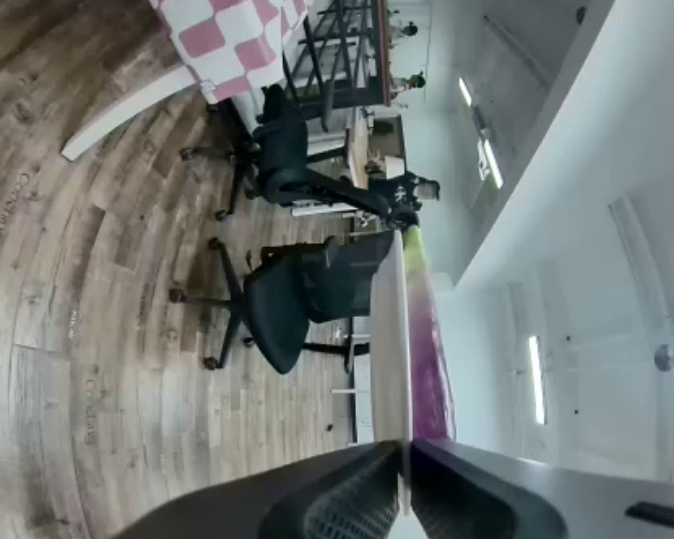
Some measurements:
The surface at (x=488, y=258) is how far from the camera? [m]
3.085
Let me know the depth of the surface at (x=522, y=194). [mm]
1907
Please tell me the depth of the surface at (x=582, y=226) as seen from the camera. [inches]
79.2
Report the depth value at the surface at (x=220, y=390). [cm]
116.5
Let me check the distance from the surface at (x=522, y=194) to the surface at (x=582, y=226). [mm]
1109
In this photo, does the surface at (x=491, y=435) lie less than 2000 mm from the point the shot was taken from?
No
